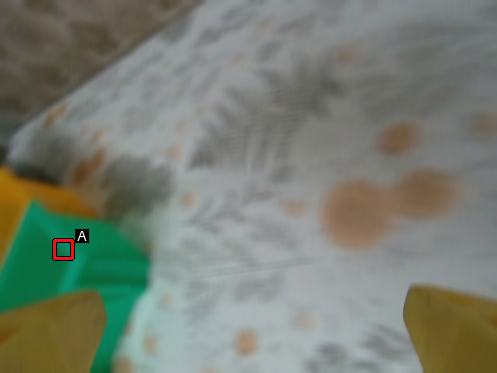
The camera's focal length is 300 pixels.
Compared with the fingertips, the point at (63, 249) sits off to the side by 14.7 centimeters to the left.
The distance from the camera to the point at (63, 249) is 23.5 centimeters.
